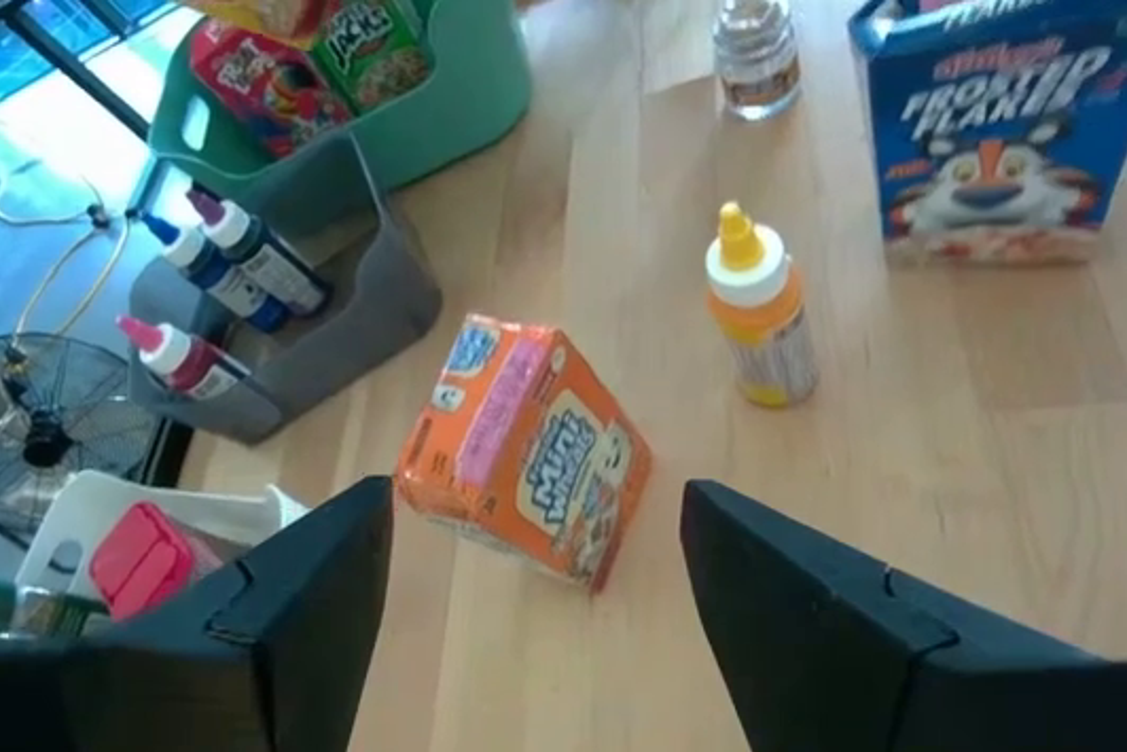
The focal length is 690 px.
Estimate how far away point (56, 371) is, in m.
1.618
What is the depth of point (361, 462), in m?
0.418
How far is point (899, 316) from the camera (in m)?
0.305
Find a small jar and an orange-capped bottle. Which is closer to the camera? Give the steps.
Small jar: pixel (757, 51), depth ≈ 36.0 cm
Orange-capped bottle: pixel (761, 308), depth ≈ 25.0 cm
Depths: 25.0 < 36.0
Closer: orange-capped bottle
